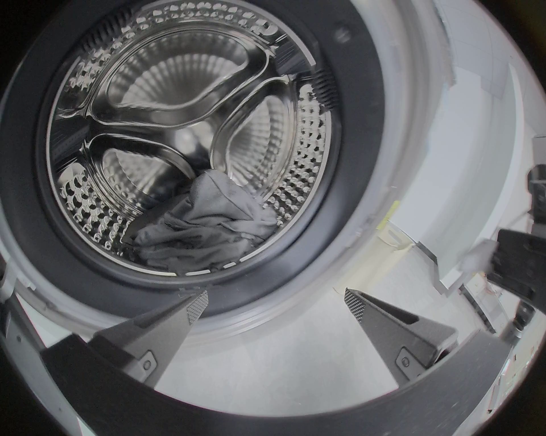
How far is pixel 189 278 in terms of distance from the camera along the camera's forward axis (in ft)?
0.585

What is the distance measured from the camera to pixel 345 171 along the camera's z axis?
14.0 centimetres

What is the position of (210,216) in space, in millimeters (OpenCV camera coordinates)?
(-80, -2, 183)

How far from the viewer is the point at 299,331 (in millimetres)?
440

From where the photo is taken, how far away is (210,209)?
177 millimetres

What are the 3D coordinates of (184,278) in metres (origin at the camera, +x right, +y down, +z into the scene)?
(-0.119, 0.083, 0.176)

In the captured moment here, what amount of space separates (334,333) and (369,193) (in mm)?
595

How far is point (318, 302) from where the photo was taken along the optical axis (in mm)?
567

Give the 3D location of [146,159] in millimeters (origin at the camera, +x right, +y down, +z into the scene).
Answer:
(-260, -121, 237)

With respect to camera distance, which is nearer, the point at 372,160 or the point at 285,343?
the point at 372,160

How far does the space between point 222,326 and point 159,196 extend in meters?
0.322

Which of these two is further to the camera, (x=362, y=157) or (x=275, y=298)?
(x=275, y=298)

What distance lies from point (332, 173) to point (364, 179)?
0.139 feet

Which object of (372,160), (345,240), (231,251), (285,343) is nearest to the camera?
(372,160)

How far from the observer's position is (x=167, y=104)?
193 mm

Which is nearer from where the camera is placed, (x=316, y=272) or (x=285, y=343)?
(x=316, y=272)

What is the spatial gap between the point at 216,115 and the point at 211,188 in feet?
0.589

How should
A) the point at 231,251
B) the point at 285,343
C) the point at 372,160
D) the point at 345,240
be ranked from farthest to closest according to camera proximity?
1. the point at 285,343
2. the point at 231,251
3. the point at 345,240
4. the point at 372,160

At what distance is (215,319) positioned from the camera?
15.4cm

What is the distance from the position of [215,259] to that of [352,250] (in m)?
0.204

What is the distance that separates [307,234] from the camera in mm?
194

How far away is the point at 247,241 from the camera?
0.211 meters

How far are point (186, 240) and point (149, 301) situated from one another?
0.296ft
